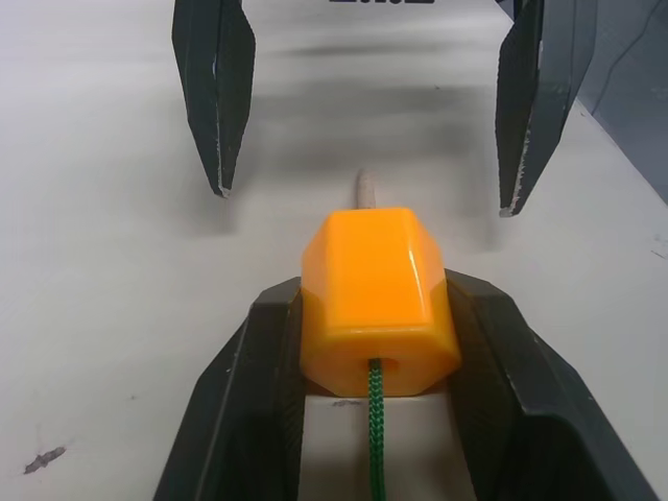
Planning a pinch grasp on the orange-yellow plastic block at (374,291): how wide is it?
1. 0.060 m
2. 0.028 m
2.
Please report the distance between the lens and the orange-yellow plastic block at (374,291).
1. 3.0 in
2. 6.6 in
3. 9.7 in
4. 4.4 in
1.
